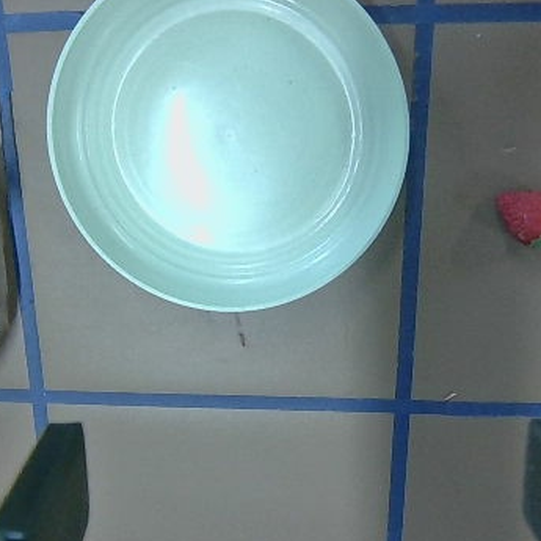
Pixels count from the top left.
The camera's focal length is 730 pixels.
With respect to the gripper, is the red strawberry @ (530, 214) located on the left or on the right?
right
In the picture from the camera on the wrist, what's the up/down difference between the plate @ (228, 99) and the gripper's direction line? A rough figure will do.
7 centimetres up
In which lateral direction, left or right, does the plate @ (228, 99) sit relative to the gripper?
left
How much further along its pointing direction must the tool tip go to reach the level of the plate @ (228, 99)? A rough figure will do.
27 centimetres
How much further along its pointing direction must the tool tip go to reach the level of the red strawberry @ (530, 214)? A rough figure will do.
25 centimetres
